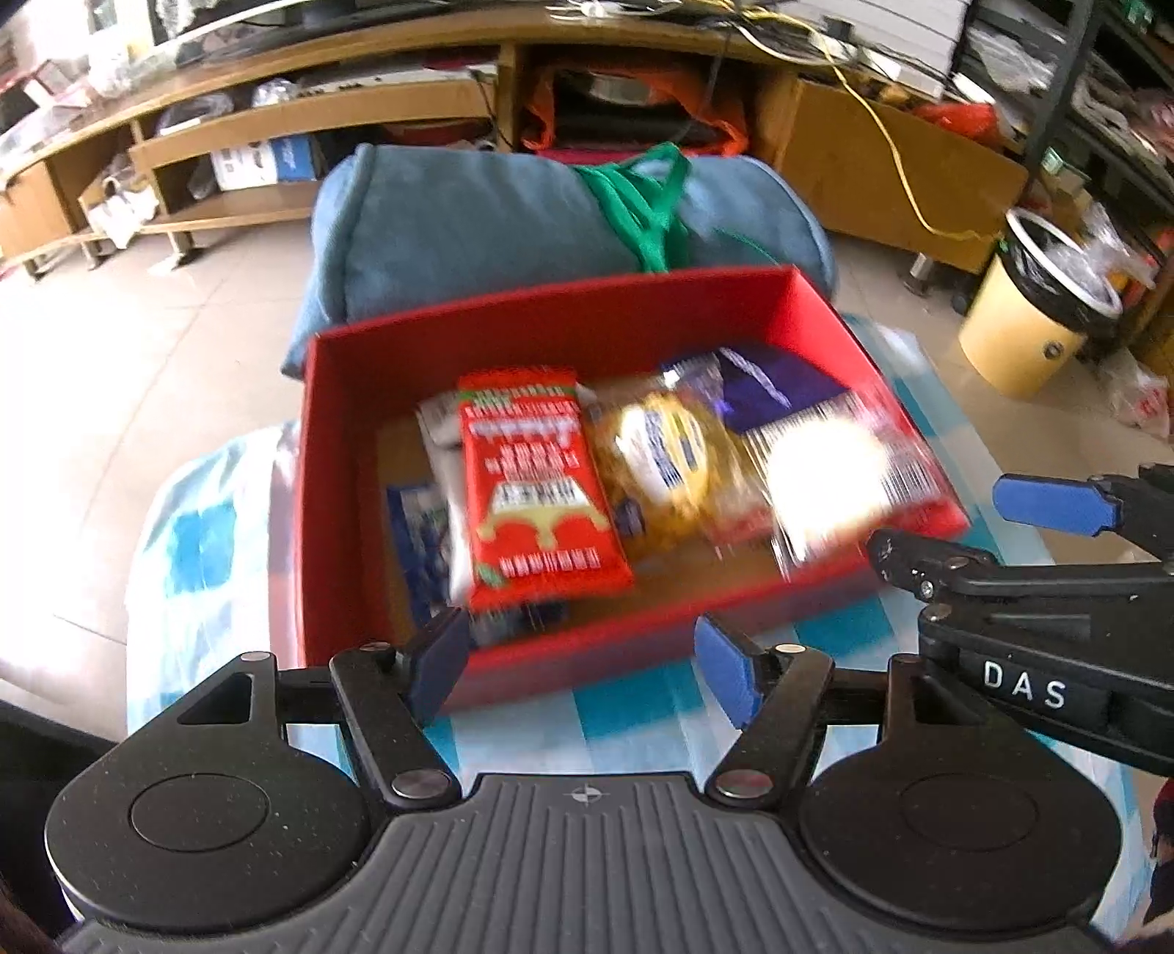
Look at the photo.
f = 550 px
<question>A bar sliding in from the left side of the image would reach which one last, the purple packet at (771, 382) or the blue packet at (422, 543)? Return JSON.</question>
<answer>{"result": "the purple packet"}</answer>
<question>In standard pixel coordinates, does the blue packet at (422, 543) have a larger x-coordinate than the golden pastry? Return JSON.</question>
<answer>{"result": "no"}</answer>
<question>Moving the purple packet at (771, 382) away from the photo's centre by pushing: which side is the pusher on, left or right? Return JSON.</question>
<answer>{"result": "left"}</answer>
